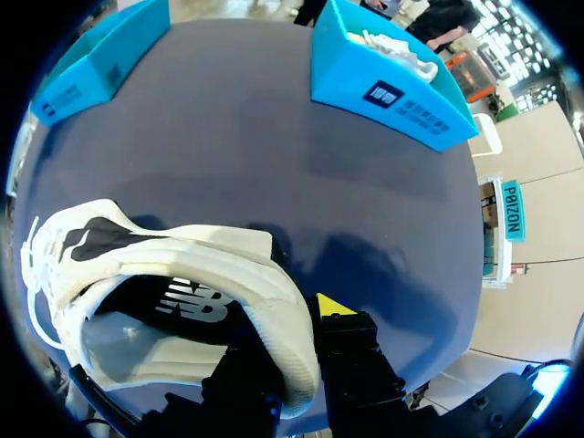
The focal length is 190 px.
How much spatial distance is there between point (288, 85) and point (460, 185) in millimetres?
522

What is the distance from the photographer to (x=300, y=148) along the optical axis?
10.47 inches

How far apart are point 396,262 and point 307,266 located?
16.3 centimetres

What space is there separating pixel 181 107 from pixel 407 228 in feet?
1.440

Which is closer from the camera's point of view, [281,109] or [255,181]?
[255,181]

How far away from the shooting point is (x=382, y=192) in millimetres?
306

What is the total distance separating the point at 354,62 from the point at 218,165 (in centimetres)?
23.7

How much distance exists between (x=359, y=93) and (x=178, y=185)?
1.000ft

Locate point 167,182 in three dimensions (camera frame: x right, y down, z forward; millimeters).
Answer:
(-181, -55, 202)

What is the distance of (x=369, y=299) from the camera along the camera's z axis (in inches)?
10.88

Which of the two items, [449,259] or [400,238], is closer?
[400,238]

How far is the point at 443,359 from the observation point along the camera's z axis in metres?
0.349

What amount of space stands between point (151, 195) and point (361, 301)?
342mm

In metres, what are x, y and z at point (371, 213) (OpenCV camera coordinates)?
(0.107, -0.018, 0.293)

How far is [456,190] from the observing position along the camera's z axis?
0.405 m

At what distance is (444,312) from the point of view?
1.140 ft

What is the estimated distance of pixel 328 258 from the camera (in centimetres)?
26.2

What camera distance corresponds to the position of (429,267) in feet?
1.088

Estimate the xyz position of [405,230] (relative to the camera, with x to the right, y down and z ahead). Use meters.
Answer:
(0.183, 0.011, 0.315)

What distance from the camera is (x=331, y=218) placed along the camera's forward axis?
0.884ft

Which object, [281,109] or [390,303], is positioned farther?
[390,303]
